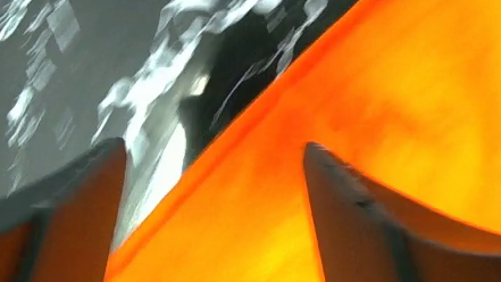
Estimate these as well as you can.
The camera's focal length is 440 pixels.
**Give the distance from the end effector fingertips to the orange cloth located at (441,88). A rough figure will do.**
About 0.09 meters

